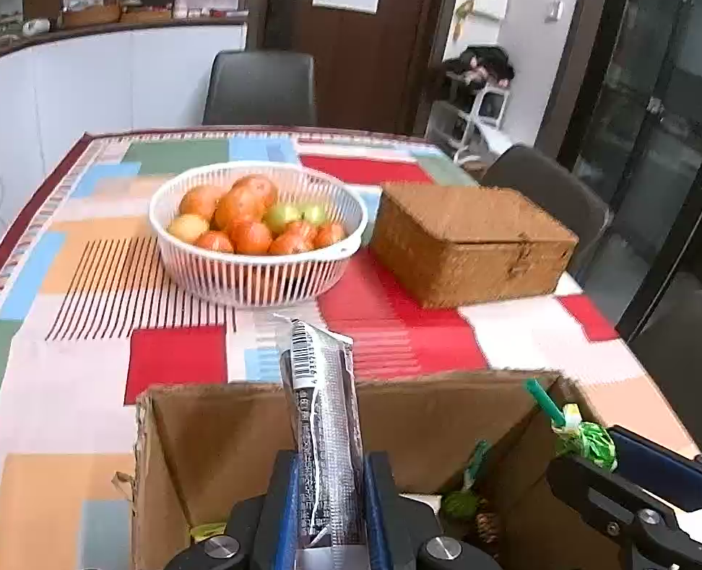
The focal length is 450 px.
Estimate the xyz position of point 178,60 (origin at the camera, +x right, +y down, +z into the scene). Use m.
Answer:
(-0.662, -0.922, 1.521)

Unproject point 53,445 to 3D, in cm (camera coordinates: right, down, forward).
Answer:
(-24.4, 12.3, 28.6)

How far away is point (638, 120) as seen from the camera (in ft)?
4.407

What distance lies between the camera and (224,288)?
439 mm

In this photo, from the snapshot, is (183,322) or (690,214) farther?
(690,214)

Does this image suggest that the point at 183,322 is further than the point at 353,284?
No

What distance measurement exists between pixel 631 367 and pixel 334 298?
404 mm

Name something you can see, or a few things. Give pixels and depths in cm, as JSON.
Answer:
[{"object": "silver foil snack bar", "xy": [326, 431], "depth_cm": 11.4}]

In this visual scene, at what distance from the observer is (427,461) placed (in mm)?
259

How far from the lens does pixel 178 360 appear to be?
0.388m

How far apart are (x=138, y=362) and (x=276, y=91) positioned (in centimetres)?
133.5

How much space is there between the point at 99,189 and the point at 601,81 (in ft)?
5.907

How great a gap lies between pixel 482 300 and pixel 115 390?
0.430 m

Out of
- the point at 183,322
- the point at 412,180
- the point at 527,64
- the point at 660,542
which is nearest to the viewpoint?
the point at 660,542

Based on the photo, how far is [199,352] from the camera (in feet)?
1.319

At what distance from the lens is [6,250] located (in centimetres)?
48.5

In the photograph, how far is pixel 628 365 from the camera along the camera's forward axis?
1.656 ft

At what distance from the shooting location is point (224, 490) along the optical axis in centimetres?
23.4
